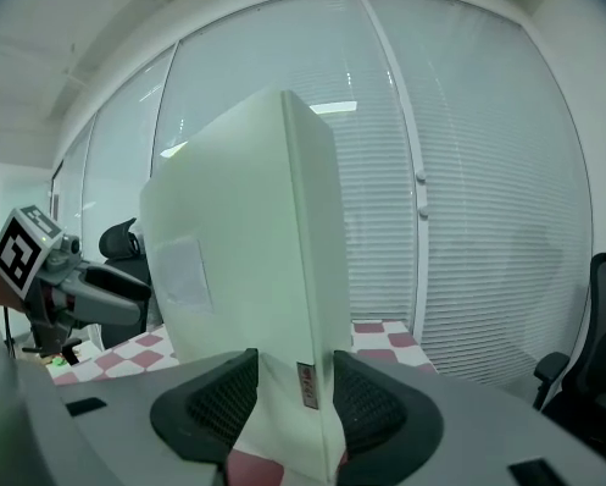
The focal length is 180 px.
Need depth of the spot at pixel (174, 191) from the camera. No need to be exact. 5 inches
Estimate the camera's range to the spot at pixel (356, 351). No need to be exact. 15 inches
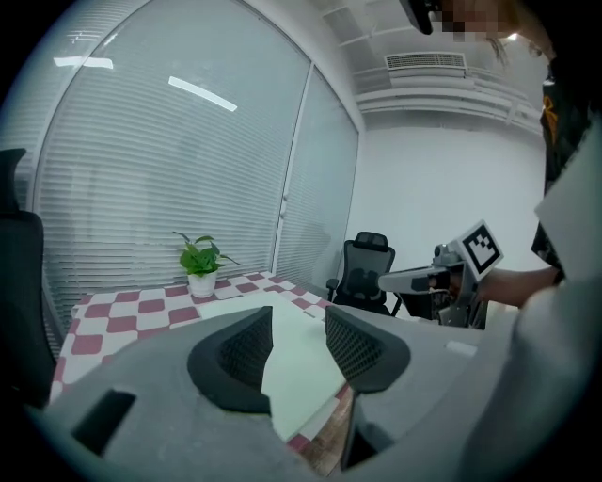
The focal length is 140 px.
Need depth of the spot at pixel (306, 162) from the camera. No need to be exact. 36 inches
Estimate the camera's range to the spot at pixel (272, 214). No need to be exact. 32 inches
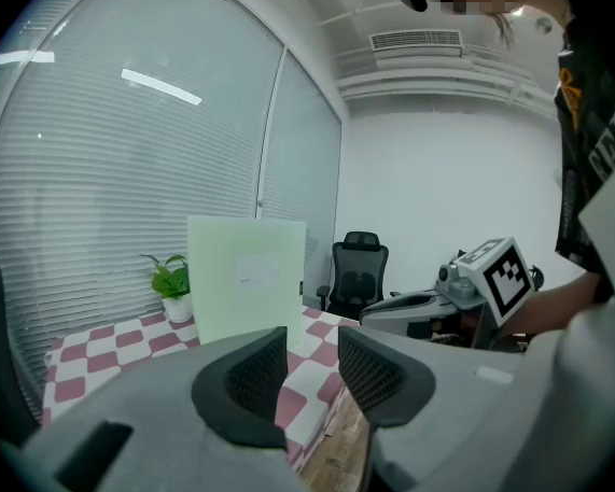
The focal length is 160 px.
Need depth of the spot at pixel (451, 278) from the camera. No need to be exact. 6 inches
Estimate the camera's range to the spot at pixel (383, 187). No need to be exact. 65 inches
